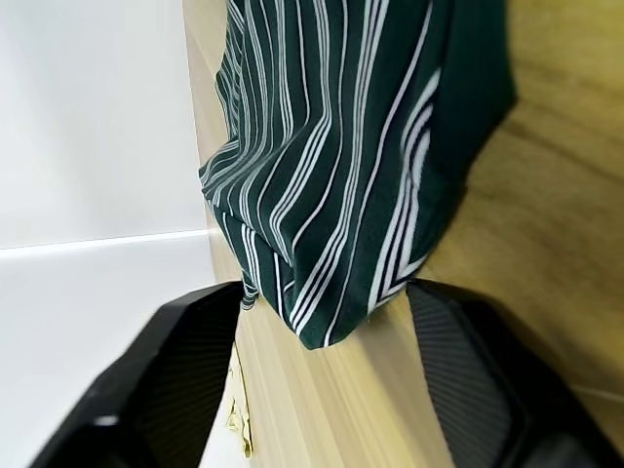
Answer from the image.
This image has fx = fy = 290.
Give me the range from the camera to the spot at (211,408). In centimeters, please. around 7.9 cm
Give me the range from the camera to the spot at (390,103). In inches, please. around 3.5 in
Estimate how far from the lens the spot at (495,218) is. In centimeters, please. around 7.4 cm
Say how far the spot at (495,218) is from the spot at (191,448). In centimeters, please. around 9.1 cm
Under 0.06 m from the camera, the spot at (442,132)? no
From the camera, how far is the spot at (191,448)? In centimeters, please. around 6.8 cm
